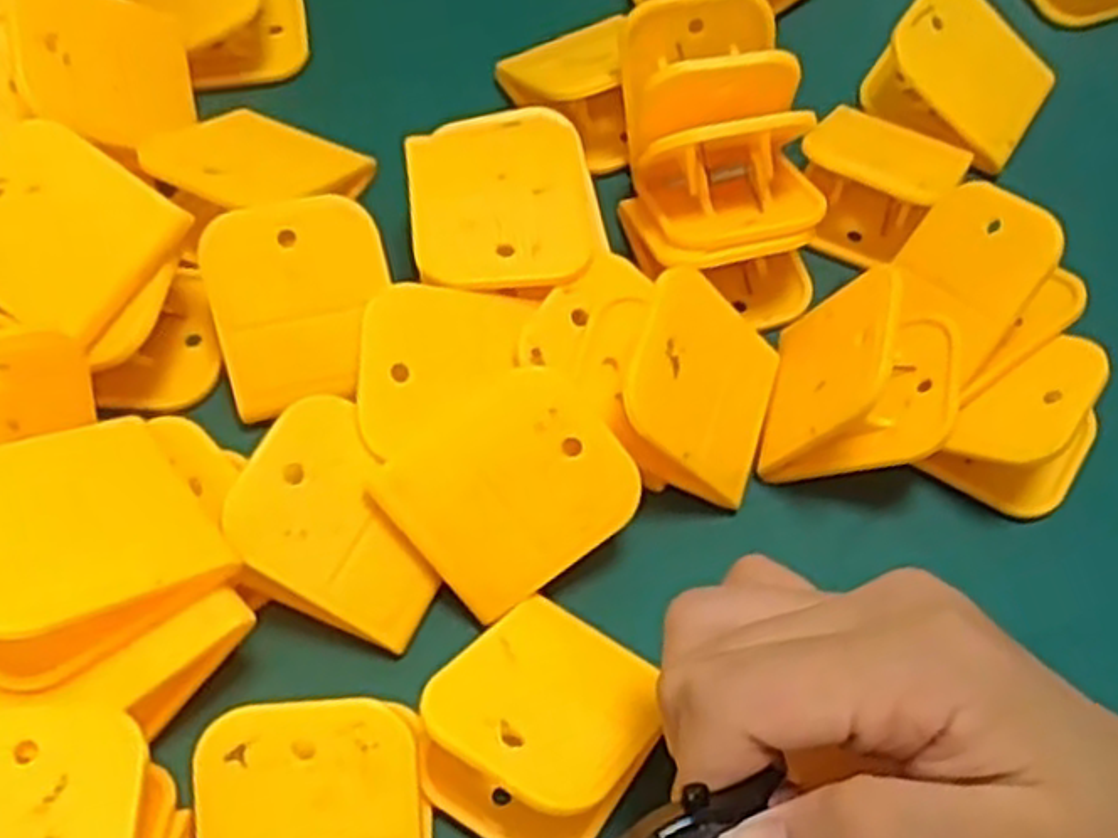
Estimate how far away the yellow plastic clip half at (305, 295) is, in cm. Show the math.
Edges: (289, 199), (341, 396)
Actual size ≈ 5.6 cm
Apparent size = √((341 − 289)² + (396 − 199)²) = 204 px
Focal length ≈ 1120 px
Distance = focal length × actual size / apparent size = 1120 × 5.6 / 204 = 30.7 cm
